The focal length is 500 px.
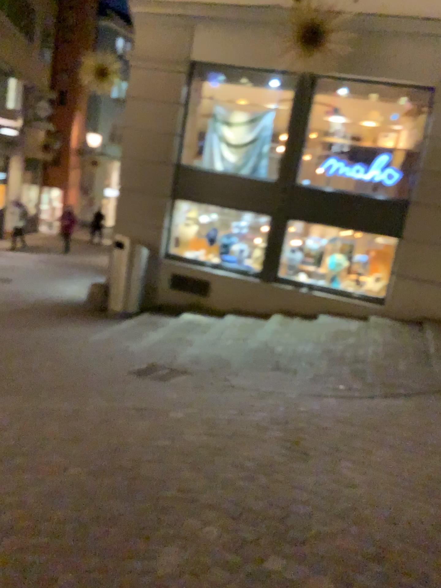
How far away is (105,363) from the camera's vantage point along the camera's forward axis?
4637 mm

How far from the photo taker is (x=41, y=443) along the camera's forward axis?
9.47 feet

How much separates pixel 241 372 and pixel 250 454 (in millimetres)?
1721

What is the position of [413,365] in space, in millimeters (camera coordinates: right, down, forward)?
(1943, 779, 4992)

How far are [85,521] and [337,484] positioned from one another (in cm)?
131

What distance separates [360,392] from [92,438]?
90.4 inches

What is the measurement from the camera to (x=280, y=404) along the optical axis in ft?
12.7

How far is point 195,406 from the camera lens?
371 cm

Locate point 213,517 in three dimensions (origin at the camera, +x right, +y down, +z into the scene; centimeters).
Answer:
(-3, 106, 229)

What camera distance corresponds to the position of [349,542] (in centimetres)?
216

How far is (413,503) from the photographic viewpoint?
2.53 metres

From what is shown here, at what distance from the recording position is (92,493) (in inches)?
94.2

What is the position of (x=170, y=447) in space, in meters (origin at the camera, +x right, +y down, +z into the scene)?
(-0.30, 0.95, 2.96)

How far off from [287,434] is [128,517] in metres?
1.36

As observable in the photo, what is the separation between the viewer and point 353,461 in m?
2.94

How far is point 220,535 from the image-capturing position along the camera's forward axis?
2162 mm
